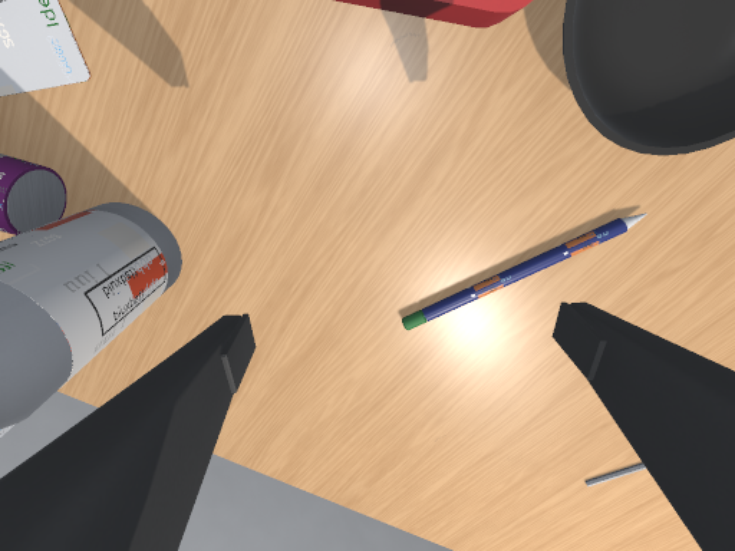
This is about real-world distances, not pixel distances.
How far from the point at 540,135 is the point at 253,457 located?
277 mm

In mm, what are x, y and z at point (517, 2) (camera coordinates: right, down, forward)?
(50, -92, 115)

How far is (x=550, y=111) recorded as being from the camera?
152mm

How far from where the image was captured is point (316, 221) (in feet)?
0.573

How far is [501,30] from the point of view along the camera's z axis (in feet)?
0.456

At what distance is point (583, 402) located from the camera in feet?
0.759

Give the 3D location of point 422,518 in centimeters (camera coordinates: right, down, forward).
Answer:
(4.7, 20.7, 29.1)

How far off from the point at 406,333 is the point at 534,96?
136 millimetres

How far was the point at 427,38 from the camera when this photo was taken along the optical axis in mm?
140

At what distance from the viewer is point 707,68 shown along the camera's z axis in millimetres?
141

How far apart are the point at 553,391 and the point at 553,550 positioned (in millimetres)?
202

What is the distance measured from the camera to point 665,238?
0.179m

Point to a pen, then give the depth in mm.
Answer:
[521, 270], 179 mm

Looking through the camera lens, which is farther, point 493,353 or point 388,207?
point 493,353

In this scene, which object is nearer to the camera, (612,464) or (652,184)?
(652,184)

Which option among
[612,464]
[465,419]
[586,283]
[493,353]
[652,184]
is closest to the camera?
[652,184]

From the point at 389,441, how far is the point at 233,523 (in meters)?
0.274

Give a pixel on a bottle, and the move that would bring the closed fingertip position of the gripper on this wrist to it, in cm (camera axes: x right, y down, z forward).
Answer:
(75, 296), offset (-11.1, -0.7, 2.2)

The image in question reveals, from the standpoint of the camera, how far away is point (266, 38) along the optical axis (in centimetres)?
14.0

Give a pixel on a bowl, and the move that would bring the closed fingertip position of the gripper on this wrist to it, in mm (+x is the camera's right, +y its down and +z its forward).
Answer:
(653, 71), offset (109, -99, 46)
